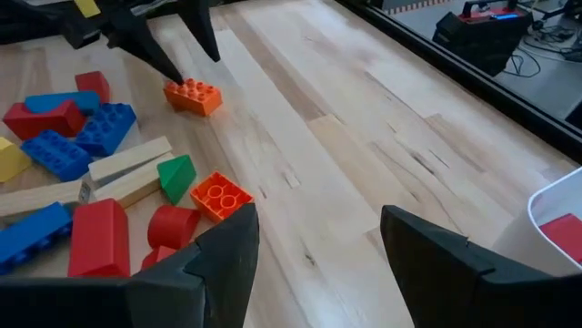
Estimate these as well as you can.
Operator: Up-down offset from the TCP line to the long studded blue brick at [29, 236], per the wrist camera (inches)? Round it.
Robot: down: 3
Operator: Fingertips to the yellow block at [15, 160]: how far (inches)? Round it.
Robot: 13
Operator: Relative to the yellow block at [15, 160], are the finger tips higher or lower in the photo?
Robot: lower
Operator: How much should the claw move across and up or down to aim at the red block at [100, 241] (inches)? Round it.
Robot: left: 6 and down: 3
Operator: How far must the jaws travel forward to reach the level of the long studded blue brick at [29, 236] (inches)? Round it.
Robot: 4
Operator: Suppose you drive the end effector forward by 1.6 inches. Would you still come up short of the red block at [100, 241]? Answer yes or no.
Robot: yes
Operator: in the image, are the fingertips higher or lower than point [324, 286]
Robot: higher
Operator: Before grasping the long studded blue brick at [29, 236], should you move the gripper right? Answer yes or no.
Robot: no
